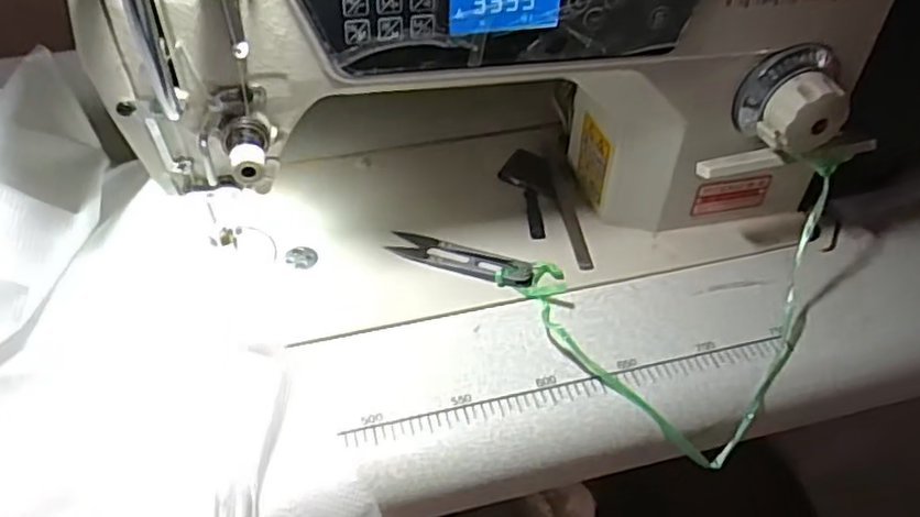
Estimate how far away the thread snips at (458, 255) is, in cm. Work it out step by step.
Edge pixels: (386, 246), (530, 284)
Real size ≈ 9.7 cm
Size in the image = √((530 − 386)² + (284 − 246)²) = 149 px
Focal length ≈ 720 px
Depth = focal length × real size ÷ size in the image = 720 × 9.7 ÷ 149 = 46.9 cm
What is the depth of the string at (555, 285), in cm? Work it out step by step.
Edge pixels: (836, 158), (628, 402)
Real size ≈ 18.8 cm
Size in the image = √((836 − 628)² + (402 − 158)²) = 321 px
Depth = focal length × real size ÷ size in the image = 720 × 18.8 ÷ 321 = 42.2 cm
